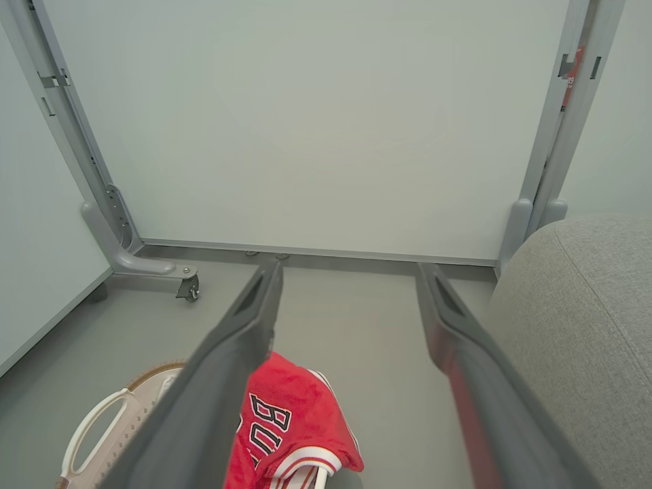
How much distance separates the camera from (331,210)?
2.564 feet

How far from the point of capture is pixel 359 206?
2.505 feet

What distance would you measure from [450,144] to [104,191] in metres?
0.831

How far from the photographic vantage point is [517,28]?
53.1 cm

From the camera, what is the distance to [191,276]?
0.809m

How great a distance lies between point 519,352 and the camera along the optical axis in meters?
0.392

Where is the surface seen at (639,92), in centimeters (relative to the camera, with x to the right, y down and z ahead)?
(54.5, -26.5, 54.0)

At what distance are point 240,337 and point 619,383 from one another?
32.1 centimetres

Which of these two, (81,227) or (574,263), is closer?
(574,263)

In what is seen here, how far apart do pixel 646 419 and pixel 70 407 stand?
830mm

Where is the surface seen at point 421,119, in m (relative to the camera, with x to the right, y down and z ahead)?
(0.185, -0.242, 0.637)

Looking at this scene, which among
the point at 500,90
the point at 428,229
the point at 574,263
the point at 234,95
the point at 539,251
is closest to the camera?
the point at 574,263

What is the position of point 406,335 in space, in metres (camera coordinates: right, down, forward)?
(0.171, 0.193, 0.700)

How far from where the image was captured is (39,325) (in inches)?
26.13

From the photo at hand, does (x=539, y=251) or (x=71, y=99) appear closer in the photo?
(x=539, y=251)

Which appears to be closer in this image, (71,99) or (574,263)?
(574,263)

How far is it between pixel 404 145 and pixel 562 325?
45.1cm

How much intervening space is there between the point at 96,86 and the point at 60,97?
0.248 ft

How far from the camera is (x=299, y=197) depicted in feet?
2.561

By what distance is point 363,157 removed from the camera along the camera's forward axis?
0.700m

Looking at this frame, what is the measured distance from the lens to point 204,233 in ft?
2.931

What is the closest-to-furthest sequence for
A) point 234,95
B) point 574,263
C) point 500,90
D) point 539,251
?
point 574,263
point 539,251
point 500,90
point 234,95

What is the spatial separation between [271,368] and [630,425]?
385mm
